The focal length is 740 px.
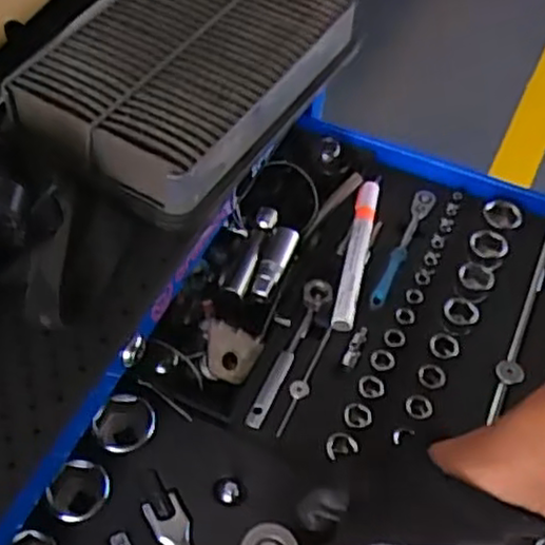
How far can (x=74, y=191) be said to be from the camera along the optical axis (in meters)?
0.482

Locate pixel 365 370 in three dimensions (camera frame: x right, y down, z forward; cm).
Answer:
(6.5, 6.9, 51.9)

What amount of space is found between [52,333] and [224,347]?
0.127m

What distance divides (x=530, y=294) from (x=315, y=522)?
0.867ft

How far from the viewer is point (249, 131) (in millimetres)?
494

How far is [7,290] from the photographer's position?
0.448m

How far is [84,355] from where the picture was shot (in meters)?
0.427

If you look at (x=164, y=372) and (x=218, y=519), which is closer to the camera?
(x=218, y=519)

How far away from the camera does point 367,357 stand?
0.524m

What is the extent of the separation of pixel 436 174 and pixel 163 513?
36.4cm

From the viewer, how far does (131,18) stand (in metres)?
0.543

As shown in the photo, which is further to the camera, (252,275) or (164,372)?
(252,275)

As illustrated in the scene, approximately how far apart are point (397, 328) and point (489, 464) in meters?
0.191

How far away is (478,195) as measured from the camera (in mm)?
616

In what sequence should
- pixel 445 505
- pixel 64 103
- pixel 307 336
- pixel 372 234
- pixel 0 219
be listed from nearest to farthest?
pixel 445 505 < pixel 0 219 < pixel 64 103 < pixel 307 336 < pixel 372 234

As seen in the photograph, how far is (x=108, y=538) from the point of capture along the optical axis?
44.0 centimetres

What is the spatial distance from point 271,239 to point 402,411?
17.2 centimetres

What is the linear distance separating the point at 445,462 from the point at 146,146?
0.260 metres

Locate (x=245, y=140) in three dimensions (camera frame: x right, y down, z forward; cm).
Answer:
(-1.9, -8.8, 49.5)

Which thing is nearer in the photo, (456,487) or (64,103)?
(456,487)

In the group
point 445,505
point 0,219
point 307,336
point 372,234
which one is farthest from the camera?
point 372,234

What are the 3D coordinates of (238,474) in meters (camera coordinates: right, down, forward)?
(-0.022, 0.132, 0.473)

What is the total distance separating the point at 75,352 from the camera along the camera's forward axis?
0.428 meters
